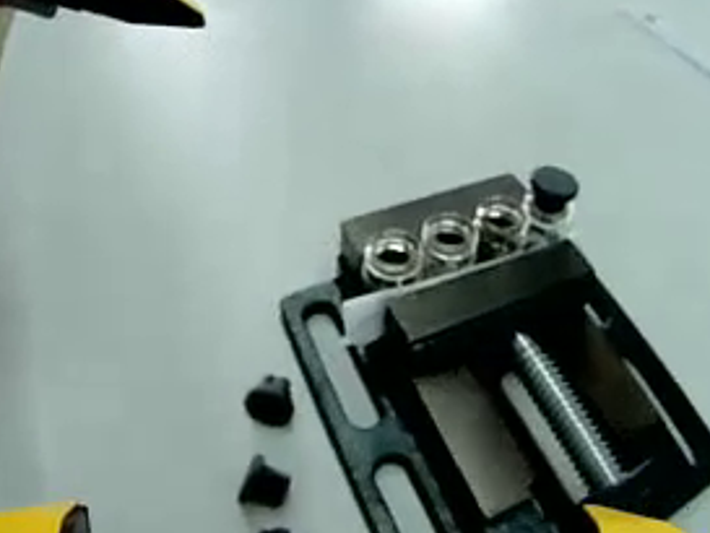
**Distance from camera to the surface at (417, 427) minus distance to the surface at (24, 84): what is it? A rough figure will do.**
Looks like -19 centimeters.

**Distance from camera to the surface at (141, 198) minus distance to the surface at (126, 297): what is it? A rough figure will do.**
Looks like 4 centimeters.

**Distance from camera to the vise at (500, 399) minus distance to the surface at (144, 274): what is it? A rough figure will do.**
Looks like -7 centimeters.

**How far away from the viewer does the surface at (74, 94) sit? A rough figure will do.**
Somewhere near 36 centimeters.

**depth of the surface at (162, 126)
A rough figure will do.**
I'd estimate 33 centimeters.

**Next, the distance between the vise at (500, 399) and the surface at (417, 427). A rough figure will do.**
About 3 centimeters.

